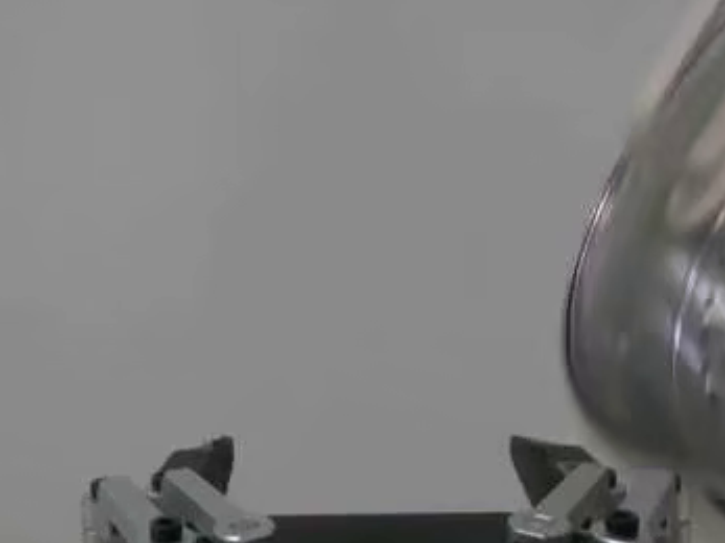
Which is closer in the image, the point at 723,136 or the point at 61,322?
the point at 723,136

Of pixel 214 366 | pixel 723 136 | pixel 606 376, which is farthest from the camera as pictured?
pixel 214 366

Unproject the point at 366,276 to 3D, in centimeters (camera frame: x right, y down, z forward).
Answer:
(0.3, 0.5, 56.8)

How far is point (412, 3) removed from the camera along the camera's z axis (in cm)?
53.4

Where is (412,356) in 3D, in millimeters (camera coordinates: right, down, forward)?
(41, 72, 581)

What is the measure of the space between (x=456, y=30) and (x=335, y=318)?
24.8 cm

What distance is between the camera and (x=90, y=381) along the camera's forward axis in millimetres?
573

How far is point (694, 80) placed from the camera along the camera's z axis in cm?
39.5

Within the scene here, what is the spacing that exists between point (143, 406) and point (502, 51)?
0.415 metres

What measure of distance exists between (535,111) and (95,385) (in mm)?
429

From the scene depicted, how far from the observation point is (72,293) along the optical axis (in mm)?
560

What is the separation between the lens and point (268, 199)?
1.819ft

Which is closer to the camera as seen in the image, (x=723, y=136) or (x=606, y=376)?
(x=606, y=376)

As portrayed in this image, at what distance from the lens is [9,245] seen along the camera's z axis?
55.1cm

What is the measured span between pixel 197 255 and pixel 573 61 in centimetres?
33.7

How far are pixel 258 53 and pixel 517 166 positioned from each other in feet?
0.734

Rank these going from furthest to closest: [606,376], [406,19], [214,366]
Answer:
[214,366] → [406,19] → [606,376]

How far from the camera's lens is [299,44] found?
535mm

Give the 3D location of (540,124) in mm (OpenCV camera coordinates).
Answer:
(141, -117, 555)

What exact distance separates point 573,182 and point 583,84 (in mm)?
77

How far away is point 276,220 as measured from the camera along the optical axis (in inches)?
21.95

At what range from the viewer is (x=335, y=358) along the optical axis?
0.578 meters

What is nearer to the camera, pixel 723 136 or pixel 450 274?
pixel 723 136
